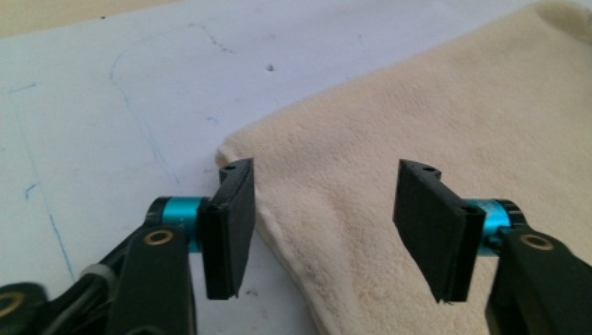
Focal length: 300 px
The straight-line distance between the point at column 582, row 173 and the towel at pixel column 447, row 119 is 92 millimetres.
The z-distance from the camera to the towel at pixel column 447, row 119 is 204 millimetres.
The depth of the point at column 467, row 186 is 179 millimetres.
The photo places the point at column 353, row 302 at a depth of 137 millimetres.
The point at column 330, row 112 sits 187 millimetres from the camera.
